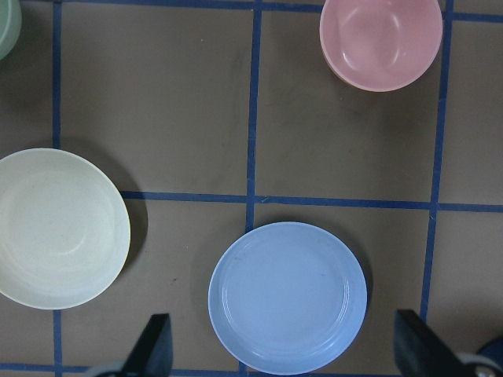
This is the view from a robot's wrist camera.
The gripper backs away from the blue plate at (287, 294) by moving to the left.
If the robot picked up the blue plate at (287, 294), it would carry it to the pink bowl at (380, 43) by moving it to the right in the frame.
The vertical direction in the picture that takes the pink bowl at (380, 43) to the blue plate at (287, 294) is down.
